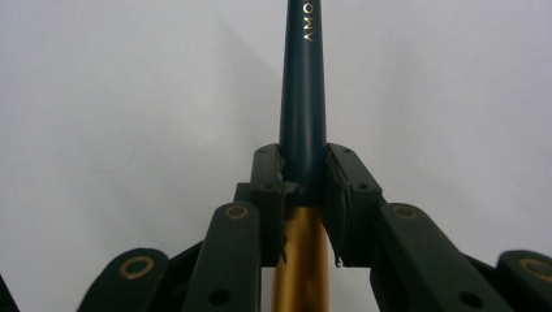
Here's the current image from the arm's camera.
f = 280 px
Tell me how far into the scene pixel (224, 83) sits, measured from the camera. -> around 179 mm
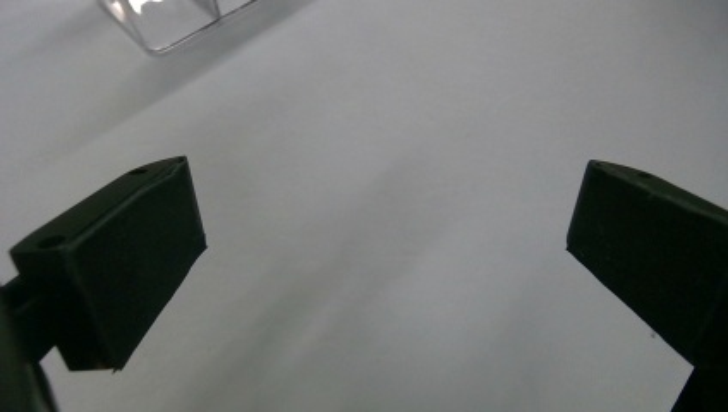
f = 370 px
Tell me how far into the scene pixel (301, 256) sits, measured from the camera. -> around 165 mm
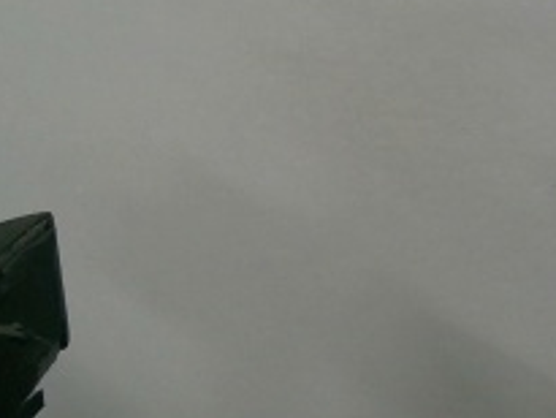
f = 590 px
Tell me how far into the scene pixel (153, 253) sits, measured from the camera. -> around 163 mm
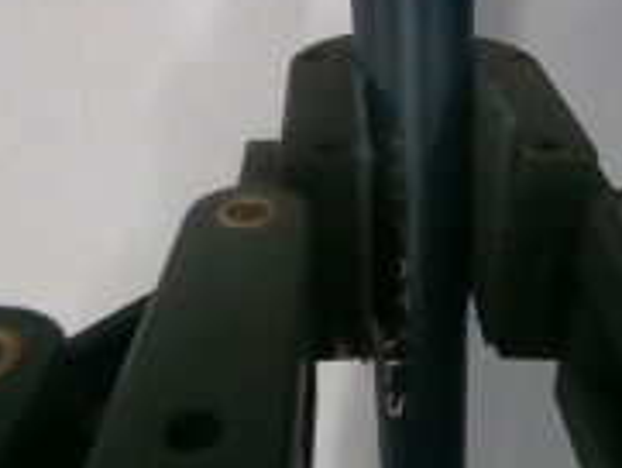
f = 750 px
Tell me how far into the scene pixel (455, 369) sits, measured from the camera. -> around 103 mm
